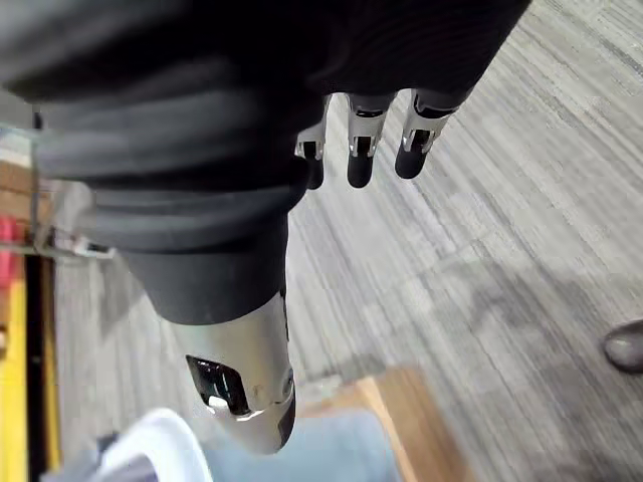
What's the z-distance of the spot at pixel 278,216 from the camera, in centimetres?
It's roughly 5.9 cm from the lens.
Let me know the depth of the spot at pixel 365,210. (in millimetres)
Roughly 727 mm from the viewpoint.
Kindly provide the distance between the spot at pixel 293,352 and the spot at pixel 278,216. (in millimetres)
I'd say 777 mm.
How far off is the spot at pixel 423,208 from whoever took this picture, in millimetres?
Maybe 640 mm.
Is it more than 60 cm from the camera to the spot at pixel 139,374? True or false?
True.
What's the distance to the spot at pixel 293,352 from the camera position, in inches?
31.0 in or so.
